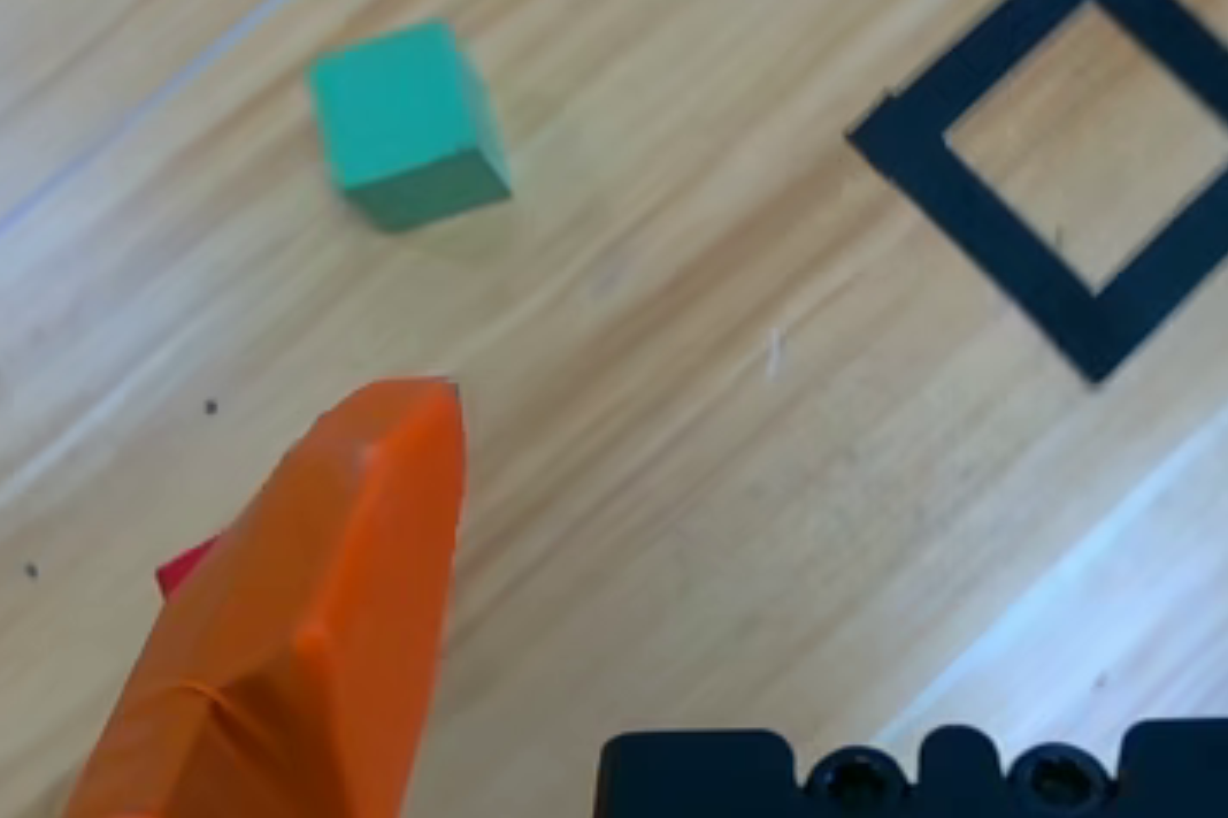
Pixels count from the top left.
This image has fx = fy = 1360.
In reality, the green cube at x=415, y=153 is 4.5 centimeters wide.
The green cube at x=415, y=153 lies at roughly 36.1 centimeters from the camera.
